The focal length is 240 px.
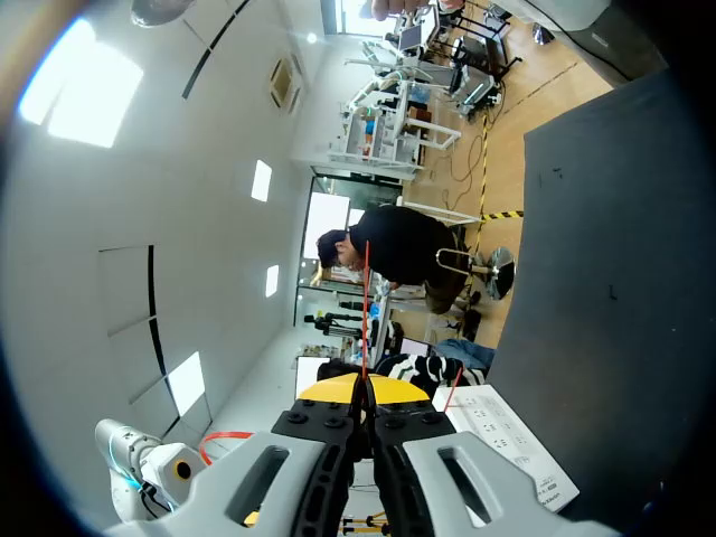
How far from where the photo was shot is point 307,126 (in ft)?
12.719

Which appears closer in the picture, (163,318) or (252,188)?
(163,318)

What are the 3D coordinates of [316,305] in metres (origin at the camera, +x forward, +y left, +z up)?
(5.850, 1.219, -0.809)

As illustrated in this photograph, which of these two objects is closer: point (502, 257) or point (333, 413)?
point (333, 413)

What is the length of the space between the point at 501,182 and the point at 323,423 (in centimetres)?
192.8

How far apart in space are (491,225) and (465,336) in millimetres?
936

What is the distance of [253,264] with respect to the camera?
3.552m

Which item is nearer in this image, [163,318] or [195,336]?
[163,318]

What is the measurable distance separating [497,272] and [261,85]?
11.269ft

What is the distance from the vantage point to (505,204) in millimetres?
1453

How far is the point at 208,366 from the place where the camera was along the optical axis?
7.876 ft

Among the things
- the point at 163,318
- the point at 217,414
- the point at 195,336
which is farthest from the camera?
the point at 217,414

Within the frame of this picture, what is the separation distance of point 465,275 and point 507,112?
1.410 metres

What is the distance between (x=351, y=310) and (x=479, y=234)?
157.95 inches

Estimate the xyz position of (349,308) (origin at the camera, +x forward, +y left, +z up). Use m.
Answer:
(5.164, 0.323, -0.754)

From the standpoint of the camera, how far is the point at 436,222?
1316 millimetres

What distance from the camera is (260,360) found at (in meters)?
4.128

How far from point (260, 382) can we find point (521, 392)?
4.193 metres

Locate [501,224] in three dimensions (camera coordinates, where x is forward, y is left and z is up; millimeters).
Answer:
(1493, -1007, 364)

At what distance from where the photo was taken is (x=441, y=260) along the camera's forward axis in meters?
1.266

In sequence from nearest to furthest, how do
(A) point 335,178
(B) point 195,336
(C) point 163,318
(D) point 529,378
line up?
(D) point 529,378 < (C) point 163,318 < (B) point 195,336 < (A) point 335,178

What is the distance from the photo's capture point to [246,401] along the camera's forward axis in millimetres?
2942

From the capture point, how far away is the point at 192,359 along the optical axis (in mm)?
2005
